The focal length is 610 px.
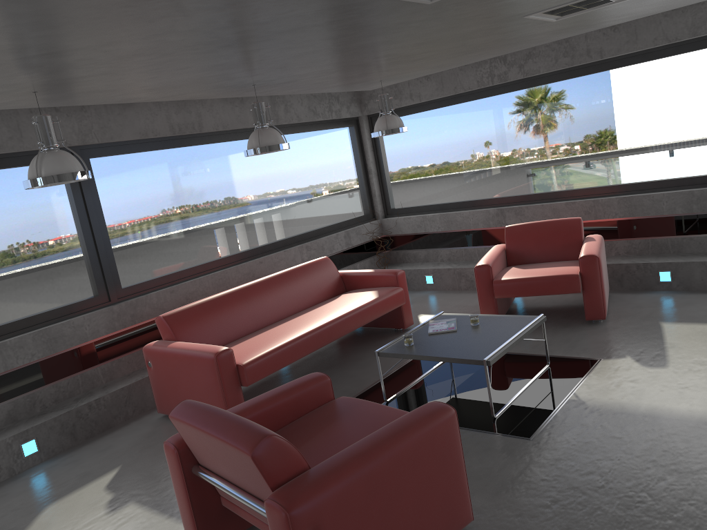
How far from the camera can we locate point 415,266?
849 cm

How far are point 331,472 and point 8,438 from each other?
3387 millimetres

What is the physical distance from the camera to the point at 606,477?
130 inches

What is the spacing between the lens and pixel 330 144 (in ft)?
27.4

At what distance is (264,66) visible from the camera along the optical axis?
4.28 metres

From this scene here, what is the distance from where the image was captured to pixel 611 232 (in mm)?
6928

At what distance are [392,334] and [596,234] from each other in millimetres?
2658

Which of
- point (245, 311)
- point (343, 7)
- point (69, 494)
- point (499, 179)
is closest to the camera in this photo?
point (343, 7)

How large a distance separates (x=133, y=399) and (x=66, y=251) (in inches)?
58.0

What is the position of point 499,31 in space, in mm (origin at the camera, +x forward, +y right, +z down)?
(4616, 1101, -1762)

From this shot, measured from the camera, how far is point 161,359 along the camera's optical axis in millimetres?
5078

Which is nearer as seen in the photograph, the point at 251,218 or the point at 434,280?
the point at 251,218

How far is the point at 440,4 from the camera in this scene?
3343 millimetres

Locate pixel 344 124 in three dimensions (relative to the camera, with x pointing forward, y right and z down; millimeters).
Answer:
(8505, -120, -1952)

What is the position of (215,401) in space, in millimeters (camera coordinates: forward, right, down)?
(4739, -1071, 1061)

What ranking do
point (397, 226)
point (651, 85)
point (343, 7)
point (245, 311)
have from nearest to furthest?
point (343, 7) → point (245, 311) → point (651, 85) → point (397, 226)

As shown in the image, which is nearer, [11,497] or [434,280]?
[11,497]

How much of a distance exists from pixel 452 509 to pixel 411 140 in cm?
626

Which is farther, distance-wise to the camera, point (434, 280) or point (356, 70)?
point (434, 280)

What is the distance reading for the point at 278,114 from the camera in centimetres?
741

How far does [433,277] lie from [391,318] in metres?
1.70

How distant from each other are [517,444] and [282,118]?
5.02 metres

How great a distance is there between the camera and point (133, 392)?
18.1 ft
